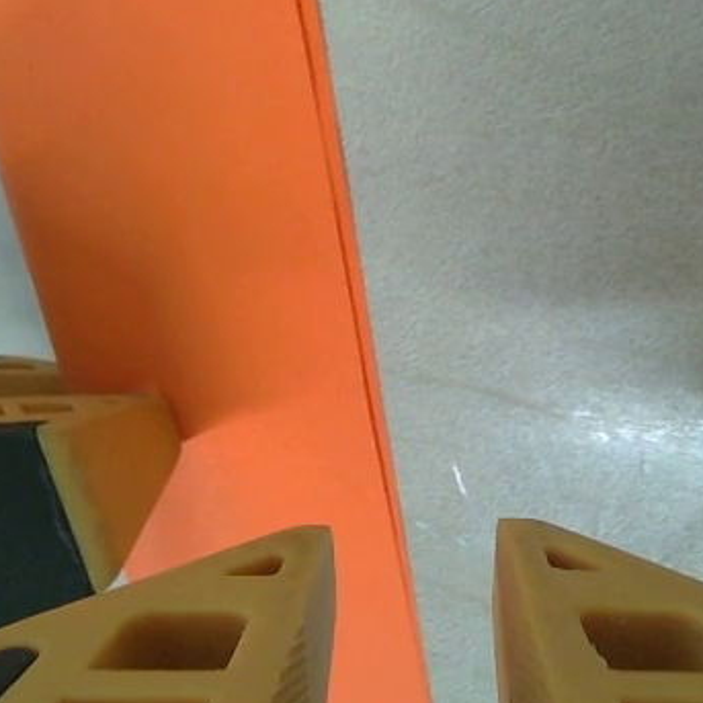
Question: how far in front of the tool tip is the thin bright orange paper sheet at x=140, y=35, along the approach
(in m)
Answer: Moving straight along its axis, the tool tip reaches the level of the thin bright orange paper sheet at x=140, y=35 after 0.087 m.

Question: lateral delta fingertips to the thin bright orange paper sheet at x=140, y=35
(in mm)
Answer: The off-center distance of the thin bright orange paper sheet at x=140, y=35 from the gripper centerline is 53 mm to the left.

